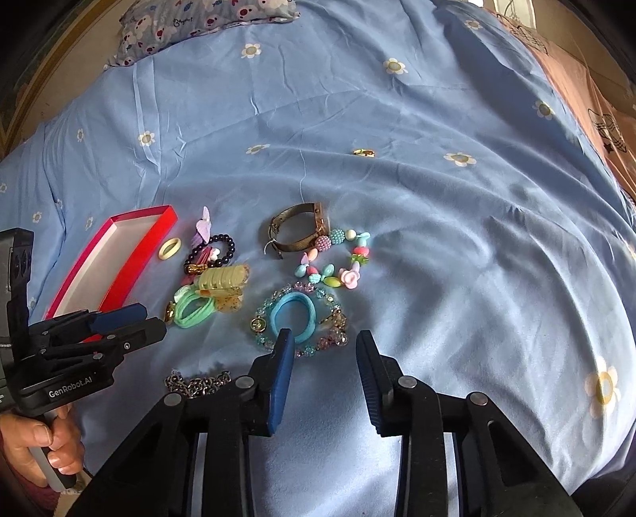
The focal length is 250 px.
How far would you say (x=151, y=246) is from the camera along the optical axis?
0.270 metres

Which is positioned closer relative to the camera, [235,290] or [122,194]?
[235,290]

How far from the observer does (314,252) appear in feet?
0.649

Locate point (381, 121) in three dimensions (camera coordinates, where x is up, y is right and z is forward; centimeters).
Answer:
(26.5, 10.2, 36.3)

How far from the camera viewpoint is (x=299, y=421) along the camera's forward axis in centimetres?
10.9

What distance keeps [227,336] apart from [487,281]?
0.190 meters

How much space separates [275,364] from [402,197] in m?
0.194

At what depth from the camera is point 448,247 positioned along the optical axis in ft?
0.579

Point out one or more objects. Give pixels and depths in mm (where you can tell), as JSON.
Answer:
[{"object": "blue daisy-print bedspread", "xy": [437, 247], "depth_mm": 178}, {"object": "small gold clasp", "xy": [364, 152]}, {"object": "pastel charm bracelet", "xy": [338, 259]}, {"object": "blue hair tie", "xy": [294, 313]}, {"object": "patterned pillow", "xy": [207, 24]}]

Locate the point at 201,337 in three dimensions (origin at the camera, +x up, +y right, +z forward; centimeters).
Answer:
(-4.9, -9.4, 16.7)

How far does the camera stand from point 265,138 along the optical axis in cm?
40.6

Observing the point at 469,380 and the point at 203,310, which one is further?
the point at 203,310

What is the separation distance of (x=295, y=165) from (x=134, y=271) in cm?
25.7

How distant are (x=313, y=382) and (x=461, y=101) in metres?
0.527

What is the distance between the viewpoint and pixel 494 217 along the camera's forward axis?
18.2 centimetres

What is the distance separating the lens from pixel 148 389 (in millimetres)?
138

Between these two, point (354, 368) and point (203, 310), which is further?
point (203, 310)

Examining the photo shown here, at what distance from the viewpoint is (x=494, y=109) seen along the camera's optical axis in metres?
0.312
